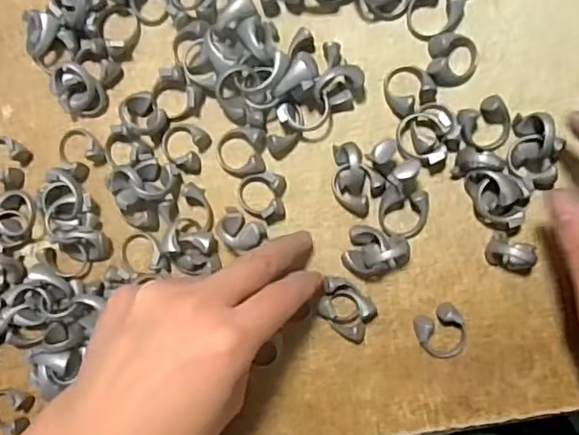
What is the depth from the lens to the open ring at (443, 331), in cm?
30.2
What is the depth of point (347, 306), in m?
0.298
